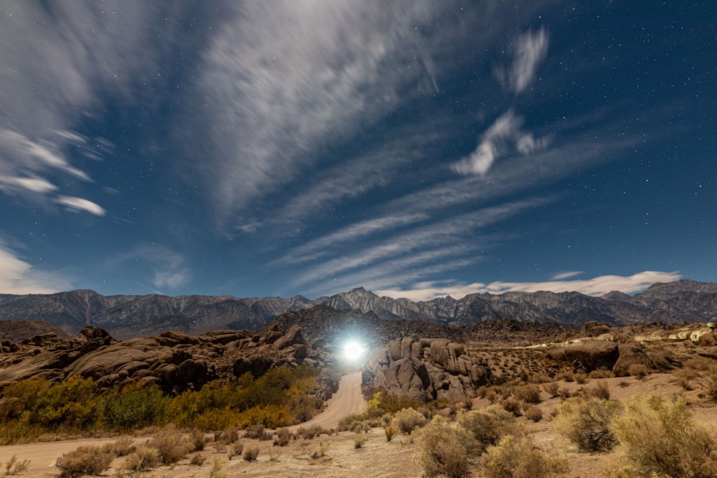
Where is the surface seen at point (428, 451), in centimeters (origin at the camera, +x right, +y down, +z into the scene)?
(215, 652, 881)

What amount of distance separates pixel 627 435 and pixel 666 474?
638mm

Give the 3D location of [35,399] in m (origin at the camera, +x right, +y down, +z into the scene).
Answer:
(-25.05, 12.46, 22.27)

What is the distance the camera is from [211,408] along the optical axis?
2984cm

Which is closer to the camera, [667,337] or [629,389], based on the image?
[629,389]

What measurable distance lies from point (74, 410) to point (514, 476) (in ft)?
98.8

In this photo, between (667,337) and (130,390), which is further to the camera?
(667,337)

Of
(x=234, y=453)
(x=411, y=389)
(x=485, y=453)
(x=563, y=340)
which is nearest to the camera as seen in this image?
(x=485, y=453)

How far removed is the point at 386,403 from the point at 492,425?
23.9 metres

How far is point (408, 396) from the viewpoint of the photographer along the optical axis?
33188 mm

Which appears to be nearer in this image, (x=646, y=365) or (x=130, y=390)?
(x=646, y=365)

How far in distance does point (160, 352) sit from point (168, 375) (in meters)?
5.63

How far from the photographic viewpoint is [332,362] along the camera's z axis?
6325cm

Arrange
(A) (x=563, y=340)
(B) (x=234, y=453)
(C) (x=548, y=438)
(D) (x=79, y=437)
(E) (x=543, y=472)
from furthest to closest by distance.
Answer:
(A) (x=563, y=340) → (D) (x=79, y=437) → (B) (x=234, y=453) → (C) (x=548, y=438) → (E) (x=543, y=472)

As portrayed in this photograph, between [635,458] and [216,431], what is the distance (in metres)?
26.0

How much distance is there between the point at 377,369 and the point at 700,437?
42153 millimetres

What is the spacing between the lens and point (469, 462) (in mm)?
8641

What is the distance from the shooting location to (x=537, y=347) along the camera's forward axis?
56.3 m

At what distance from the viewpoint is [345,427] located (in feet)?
72.7

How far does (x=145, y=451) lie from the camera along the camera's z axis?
11.3 m

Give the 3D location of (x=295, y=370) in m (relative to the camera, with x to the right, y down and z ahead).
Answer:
(-11.11, 22.97, 50.25)

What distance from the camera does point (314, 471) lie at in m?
11.0

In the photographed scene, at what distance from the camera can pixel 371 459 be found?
11.8 meters
